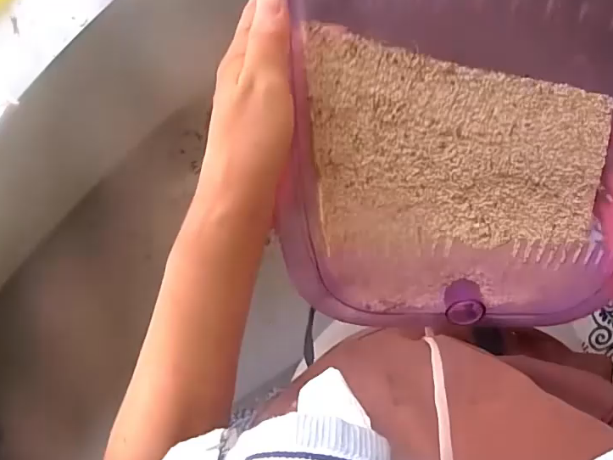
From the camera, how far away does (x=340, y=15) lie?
30.7cm

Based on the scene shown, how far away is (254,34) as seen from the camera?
0.860ft

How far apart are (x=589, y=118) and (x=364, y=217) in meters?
0.17

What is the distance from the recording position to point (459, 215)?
0.34 meters

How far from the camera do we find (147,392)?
0.28 metres

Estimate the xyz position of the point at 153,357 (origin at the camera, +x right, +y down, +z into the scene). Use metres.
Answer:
(-0.086, 0.068, 0.276)

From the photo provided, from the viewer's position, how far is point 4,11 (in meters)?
0.60

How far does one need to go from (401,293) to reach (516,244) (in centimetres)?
8.8

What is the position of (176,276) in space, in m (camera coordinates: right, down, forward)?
(-0.069, 0.023, 0.270)

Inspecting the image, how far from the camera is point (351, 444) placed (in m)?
0.20

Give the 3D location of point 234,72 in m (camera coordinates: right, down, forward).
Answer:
(-0.039, -0.082, 0.263)

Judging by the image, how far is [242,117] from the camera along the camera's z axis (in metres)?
0.26

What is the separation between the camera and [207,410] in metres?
0.29

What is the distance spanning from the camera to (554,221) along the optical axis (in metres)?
0.33
